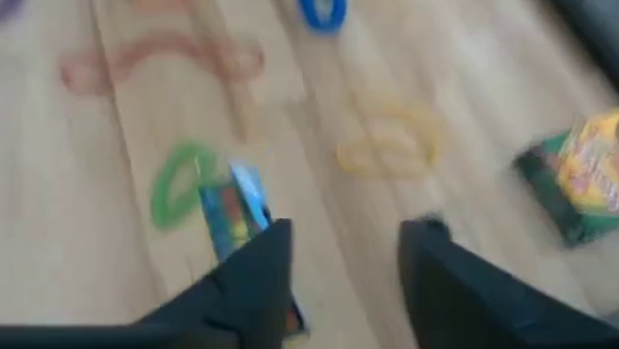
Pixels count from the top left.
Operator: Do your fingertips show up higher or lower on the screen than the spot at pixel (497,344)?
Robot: In the image, the fingertips appear higher than the spot at pixel (497,344).
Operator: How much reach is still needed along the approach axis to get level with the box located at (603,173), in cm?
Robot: 18.6 centimetres more.
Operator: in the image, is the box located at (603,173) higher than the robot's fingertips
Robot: Yes.
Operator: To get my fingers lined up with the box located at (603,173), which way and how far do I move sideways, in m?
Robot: Estimate: 0.187 metres to the right.
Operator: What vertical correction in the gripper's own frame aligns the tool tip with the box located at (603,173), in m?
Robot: Move the gripper 0.058 metres down.
